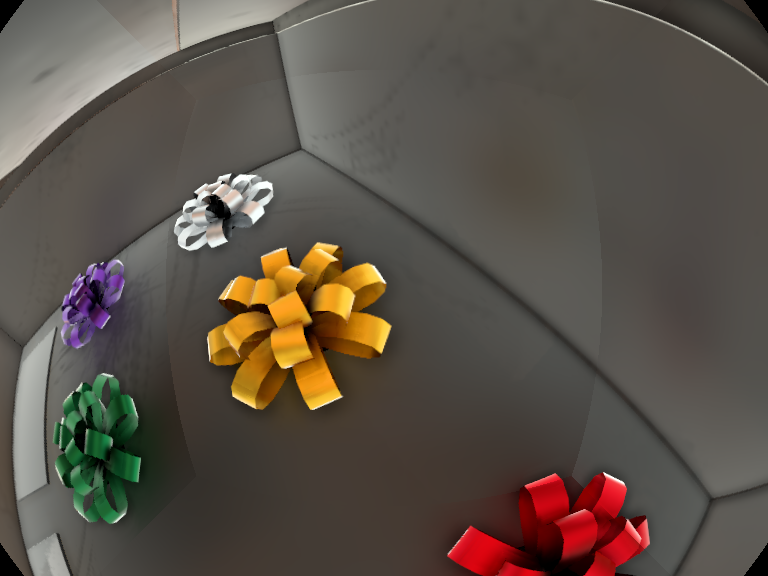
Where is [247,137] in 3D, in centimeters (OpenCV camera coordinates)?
(-10.6, -11.7, 17.6)

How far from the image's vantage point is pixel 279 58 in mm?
146

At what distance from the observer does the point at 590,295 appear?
7.1 cm

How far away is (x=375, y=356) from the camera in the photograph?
0.287 feet

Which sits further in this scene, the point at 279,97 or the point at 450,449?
the point at 279,97

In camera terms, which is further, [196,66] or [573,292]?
[196,66]

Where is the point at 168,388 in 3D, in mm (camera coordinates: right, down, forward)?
(-89, 41, 85)

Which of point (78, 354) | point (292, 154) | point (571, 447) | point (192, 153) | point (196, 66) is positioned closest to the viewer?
point (571, 447)

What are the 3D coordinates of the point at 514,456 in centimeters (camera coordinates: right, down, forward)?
(4.0, 5.1, 6.7)

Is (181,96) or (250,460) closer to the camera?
(250,460)

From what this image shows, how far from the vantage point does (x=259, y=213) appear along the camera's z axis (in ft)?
0.453

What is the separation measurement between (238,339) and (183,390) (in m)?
0.046

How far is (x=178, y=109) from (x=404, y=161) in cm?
16.6

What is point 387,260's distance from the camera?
0.120 meters

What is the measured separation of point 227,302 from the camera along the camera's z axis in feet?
0.294

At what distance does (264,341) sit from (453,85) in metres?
0.106

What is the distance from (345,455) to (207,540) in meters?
0.060

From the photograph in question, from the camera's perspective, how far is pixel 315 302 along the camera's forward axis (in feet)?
0.273

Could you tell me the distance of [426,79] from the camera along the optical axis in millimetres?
78

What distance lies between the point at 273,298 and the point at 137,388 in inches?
3.40

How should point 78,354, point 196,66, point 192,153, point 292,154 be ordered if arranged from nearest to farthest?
1. point 78,354
2. point 196,66
3. point 192,153
4. point 292,154

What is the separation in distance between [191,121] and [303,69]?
0.288ft

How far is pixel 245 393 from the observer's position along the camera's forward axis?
72 mm
